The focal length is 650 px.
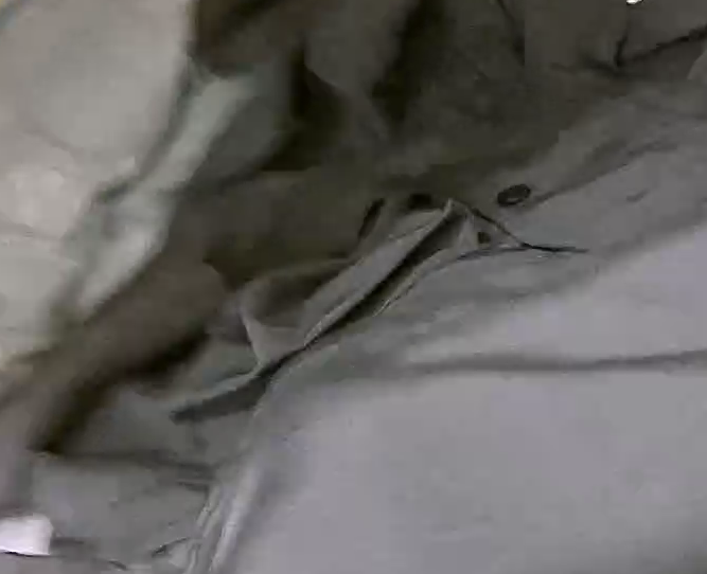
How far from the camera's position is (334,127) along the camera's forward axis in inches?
15.91

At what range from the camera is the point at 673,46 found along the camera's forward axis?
0.915 feet

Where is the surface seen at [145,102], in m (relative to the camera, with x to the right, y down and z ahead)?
(-0.167, -0.163, 0.519)

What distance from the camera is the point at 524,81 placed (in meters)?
0.347

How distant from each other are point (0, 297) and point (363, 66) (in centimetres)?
34.7

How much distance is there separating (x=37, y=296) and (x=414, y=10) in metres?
0.368

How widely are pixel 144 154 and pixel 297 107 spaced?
17.9cm

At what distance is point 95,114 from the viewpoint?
0.514m

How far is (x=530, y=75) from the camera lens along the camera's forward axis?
0.345m

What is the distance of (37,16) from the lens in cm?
61.6

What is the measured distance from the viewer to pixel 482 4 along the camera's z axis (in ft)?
1.251

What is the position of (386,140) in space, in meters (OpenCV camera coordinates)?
(0.020, -0.086, 0.376)

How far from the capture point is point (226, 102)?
52.8cm

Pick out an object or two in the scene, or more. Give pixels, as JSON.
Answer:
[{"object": "grey shirt", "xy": [642, 397]}]
